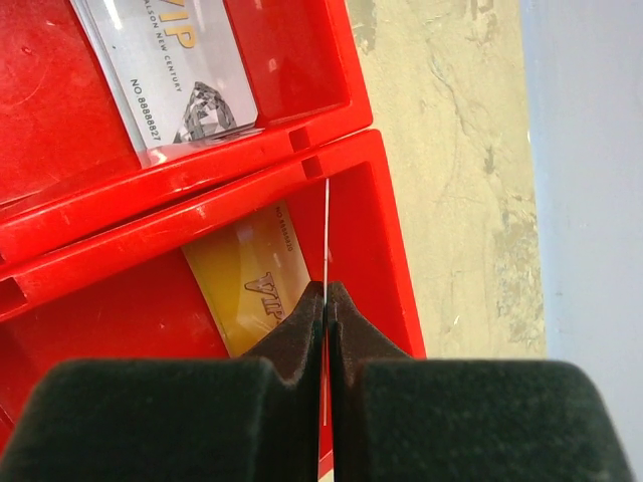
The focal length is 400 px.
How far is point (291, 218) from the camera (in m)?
0.205
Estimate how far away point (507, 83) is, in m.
0.329
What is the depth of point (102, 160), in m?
0.157
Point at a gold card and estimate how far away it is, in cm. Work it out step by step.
Position in the image: (248, 266)
Opposite edges: (206, 302), (303, 258)
Size in pixels = √((303 − 206)² + (302 − 258)²) = 107 px
Actual size ≈ 5.5 cm
Distance = focal length × actual size / size in pixels = 400 × 5.5 / 107 = 20.6 cm
